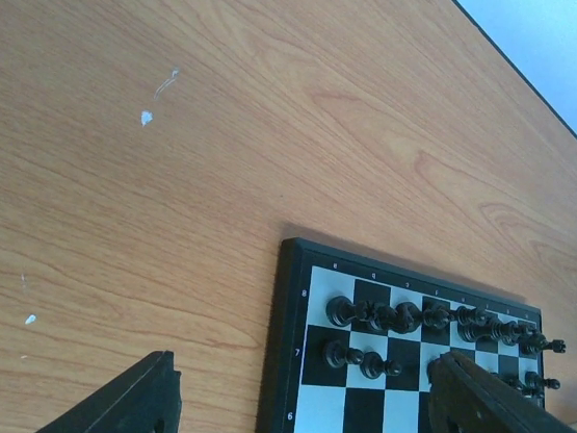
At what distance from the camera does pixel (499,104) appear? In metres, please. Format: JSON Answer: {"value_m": 0.43}
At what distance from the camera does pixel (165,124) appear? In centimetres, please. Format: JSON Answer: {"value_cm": 22}
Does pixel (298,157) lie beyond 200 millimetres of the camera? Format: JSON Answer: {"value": true}
